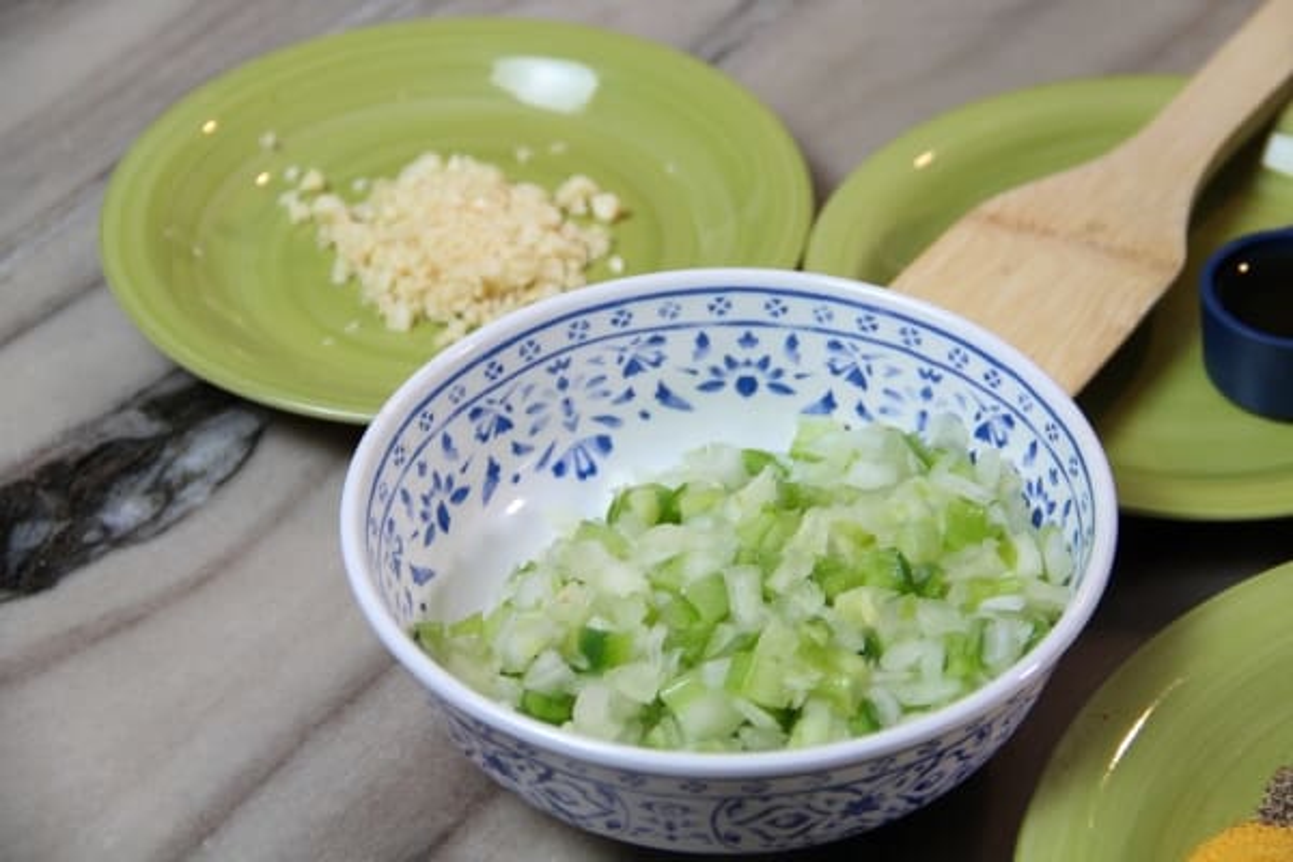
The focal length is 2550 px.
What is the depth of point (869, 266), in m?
0.602
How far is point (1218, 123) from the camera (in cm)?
62.0
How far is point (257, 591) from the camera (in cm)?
54.5
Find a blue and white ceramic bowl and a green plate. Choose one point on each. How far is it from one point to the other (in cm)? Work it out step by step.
Blue and white ceramic bowl: pixel (638, 419), depth ≈ 54.5 cm
Green plate: pixel (384, 121), depth ≈ 69.5 cm
Offset in the image plane ≈ 10.8 cm
Depth offset = 69.5 - 54.5 = 15.0 cm
Distance = √(offset in the image plane² + depth offset²) = √(10.8² + 15.0²) = 18.5 cm
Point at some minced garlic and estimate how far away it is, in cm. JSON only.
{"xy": [457, 240], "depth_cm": 62.5}
